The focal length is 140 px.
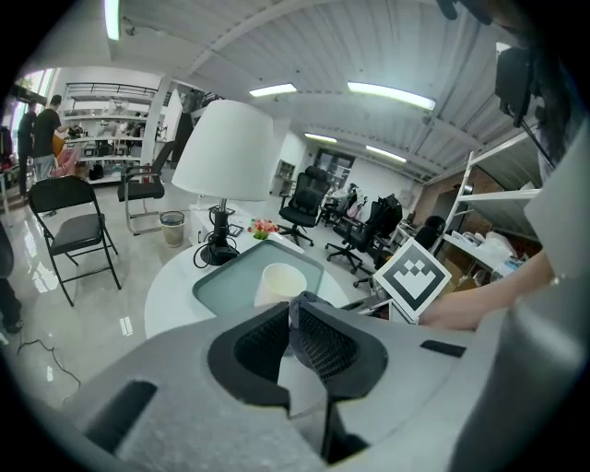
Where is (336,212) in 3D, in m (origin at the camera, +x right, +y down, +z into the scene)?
(0.958, -0.486, 3.053)

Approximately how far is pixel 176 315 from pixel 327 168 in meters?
5.421

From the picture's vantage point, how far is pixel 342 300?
1.184ft

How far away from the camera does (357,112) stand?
7.280ft

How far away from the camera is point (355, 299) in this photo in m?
1.333

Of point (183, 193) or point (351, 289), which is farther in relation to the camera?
point (183, 193)

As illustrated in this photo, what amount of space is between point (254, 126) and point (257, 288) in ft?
1.100

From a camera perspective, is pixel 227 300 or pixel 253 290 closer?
pixel 227 300

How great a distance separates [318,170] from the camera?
6.232 ft

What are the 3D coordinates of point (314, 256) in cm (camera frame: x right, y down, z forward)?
(27.5, 30.7, 185.3)

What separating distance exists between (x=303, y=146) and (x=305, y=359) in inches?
220.60

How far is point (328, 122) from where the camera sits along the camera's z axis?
3.156 meters

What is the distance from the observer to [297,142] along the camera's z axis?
4.341m

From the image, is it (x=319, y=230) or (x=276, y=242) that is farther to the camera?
(x=319, y=230)

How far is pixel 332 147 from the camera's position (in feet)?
14.581

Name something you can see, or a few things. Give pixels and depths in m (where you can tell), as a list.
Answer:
- mug [279, 282]: 0.257 m
- cloth [312, 297]

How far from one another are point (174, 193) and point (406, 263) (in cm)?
338.0

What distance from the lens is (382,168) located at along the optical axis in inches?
149.37
